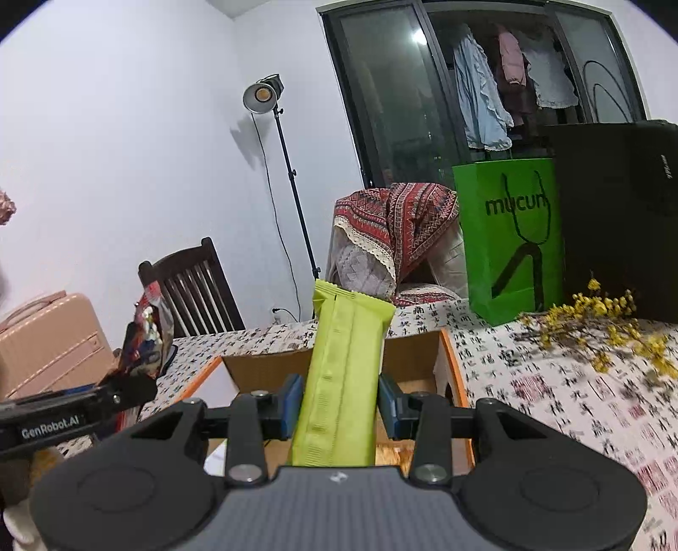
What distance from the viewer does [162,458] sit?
55mm

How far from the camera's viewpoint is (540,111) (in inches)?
89.30

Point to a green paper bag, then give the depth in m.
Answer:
[513, 237], 0.441 m

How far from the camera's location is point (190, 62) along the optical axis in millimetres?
1092

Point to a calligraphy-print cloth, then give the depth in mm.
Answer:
(551, 382), 320 mm

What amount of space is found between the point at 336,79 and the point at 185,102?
0.952 m

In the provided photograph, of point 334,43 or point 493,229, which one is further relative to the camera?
point 334,43

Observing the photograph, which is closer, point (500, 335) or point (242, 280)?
point (500, 335)

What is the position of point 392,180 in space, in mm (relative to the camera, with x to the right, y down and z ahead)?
(329, -790, 1864)

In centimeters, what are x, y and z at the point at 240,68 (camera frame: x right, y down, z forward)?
(-64.2, -152.3, 152.1)

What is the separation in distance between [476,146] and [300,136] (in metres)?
1.420

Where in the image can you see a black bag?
[619,212]

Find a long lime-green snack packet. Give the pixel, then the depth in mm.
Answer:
[345,373], 137 mm

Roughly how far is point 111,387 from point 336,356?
0.436 feet

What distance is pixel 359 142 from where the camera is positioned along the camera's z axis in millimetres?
1754

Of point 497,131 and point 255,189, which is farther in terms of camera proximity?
point 497,131

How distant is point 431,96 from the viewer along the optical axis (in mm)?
1606

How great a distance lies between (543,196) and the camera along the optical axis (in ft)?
1.361

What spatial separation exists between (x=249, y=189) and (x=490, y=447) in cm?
182.4

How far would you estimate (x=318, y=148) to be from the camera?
65.62 inches

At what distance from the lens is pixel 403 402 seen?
3.99 inches
